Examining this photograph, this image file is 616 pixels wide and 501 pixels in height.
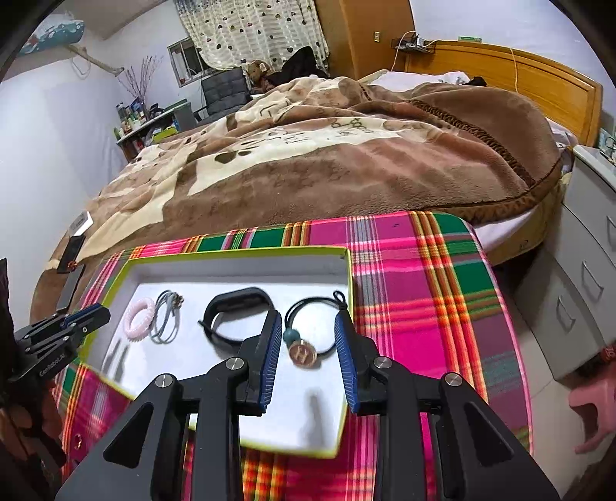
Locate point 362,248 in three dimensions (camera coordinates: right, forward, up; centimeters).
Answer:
(5.5, 23.0, 1.0)

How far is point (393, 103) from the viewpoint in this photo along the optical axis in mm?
659

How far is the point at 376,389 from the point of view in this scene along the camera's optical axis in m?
0.069

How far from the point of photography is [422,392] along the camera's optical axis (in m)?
0.065

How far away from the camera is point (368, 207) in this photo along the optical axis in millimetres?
363

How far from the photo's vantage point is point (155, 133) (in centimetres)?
169.0

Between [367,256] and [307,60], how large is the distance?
2.372 m

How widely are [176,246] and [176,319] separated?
129 millimetres

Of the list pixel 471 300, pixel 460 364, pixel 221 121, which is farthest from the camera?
pixel 221 121

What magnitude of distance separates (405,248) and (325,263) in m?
0.083

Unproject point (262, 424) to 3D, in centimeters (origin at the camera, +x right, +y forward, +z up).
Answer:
(-3.1, 13.5, -11.6)

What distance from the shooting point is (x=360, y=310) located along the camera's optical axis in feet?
0.608

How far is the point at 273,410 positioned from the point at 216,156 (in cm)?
70.7

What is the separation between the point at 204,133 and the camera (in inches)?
38.22

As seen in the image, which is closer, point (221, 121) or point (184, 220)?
point (184, 220)

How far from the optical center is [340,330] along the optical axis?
105 millimetres

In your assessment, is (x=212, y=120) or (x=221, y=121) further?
(x=212, y=120)
